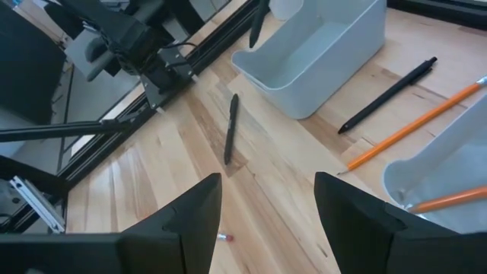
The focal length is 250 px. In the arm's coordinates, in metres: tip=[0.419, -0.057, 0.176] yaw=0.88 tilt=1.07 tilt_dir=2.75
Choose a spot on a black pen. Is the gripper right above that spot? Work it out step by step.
Black pen: at (421, 71)
Where the gripper would land: (344, 257)
Error right in the image ≈ 0.136 m
Error up in the image ≈ 0.192 m
Image right, in the arm's axes = (cos(yaw), sin(yaw)) = (cos(0.88), sin(0.88)) = (0.637, 0.771)
Image up, in the arm's axes = (-sin(yaw), cos(yaw)) = (-0.771, 0.637)
Move = error right · image right + error up · image up = 0.136 · (0.637, 0.771) + 0.192 · (-0.771, 0.637) = (-0.061, 0.227) m
Goal = tip + move = (0.419, -0.057) + (-0.061, 0.227) = (0.358, 0.170) m
Length of the move = √((-0.061)² + 0.227²) = 0.235 m
Lined up (within 0.02 m)? 0.235 ≥ 0.02, so no
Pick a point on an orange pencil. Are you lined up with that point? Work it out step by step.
Orange pencil: at (470, 90)
Where the gripper would land: (344, 257)
Error right in the image ≈ 0.164 m
Error up in the image ≈ 0.146 m
Image right, in the arm's axes = (cos(yaw), sin(yaw)) = (cos(0.88), sin(0.88)) = (0.637, 0.771)
Image up, in the arm's axes = (-sin(yaw), cos(yaw)) = (-0.771, 0.637)
Move = error right · image right + error up · image up = 0.164 · (0.637, 0.771) + 0.146 · (-0.771, 0.637) = (-0.008, 0.219) m
Goal = tip + move = (0.419, -0.057) + (-0.008, 0.219) = (0.411, 0.162) m
Length of the move = √((-0.008)² + 0.219²) = 0.219 m
Lined up (within 0.02 m)? 0.219 ≥ 0.02, so no
